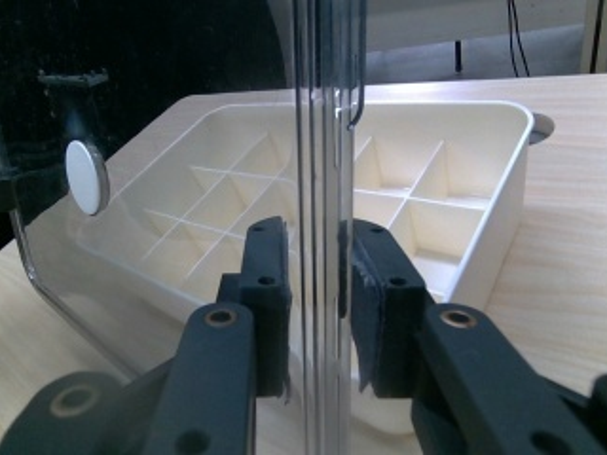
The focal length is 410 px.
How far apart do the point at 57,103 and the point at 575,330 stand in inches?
11.75

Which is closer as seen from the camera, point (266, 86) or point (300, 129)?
point (300, 129)

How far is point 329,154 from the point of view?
76 mm

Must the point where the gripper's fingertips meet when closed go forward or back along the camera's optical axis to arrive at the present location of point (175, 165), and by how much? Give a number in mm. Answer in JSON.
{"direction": "forward", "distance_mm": 55}

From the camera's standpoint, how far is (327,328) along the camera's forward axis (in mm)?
85

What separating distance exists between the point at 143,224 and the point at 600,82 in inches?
15.42

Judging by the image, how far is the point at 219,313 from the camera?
2.80 inches

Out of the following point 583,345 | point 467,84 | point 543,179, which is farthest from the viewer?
point 467,84

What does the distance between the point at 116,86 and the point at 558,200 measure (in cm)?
28.2

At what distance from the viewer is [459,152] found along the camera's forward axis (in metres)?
0.297

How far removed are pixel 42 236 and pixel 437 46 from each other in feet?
6.714

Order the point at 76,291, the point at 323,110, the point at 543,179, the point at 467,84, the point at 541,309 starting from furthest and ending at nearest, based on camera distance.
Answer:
the point at 467,84, the point at 543,179, the point at 76,291, the point at 541,309, the point at 323,110

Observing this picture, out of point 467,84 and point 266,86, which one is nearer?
point 266,86

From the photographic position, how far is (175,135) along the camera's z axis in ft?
0.535

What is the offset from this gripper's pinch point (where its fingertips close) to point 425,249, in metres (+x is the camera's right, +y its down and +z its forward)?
(0.081, 0.006, 0.174)

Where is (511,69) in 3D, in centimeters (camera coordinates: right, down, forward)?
(78.2, -59.9, 160.2)

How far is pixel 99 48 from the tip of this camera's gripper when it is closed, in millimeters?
144

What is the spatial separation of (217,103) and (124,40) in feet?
0.230

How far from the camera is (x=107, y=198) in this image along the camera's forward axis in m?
0.205

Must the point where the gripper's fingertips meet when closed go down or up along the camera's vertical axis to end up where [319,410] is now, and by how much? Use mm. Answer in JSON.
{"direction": "down", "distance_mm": 31}

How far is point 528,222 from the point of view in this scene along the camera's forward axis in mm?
284

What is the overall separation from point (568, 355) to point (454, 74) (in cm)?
172.3

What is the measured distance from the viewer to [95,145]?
0.656 ft

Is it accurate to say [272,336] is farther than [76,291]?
No

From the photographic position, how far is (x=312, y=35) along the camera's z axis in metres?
0.071

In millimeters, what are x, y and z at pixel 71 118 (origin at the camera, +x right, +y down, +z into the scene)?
(-122, -57, 207)

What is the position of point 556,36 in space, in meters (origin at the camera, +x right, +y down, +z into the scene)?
(0.964, -0.729, 1.629)
